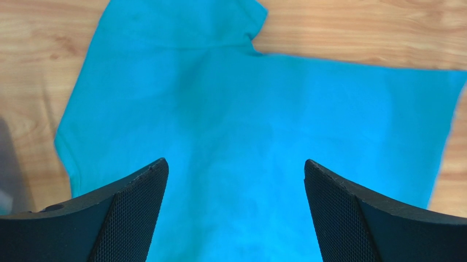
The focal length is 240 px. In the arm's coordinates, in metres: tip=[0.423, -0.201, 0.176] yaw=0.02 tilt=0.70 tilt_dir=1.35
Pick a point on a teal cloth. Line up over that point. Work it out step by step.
Teal cloth: at (193, 100)
Where the gripper would land: (211, 123)
Error right in the image ≈ -0.022 m
Error up in the image ≈ 0.029 m
Image right, in the arm's axes = (cos(yaw), sin(yaw)) = (cos(0.02), sin(0.02)) = (1.000, 0.020)
Image up, in the arm's axes = (-sin(yaw), cos(yaw)) = (-0.020, 1.000)
Move = error right × image right + error up × image up = -0.022 × (1.000, 0.020) + 0.029 × (-0.020, 1.000) = (-0.023, 0.029) m
New position = tip + move = (0.423, -0.201) + (-0.023, 0.029) = (0.400, -0.172) m
Length of the move = √((-0.023)² + 0.029²) = 0.037 m
Already lined up (within 0.02 m)? 0.037 ≥ 0.02, so no
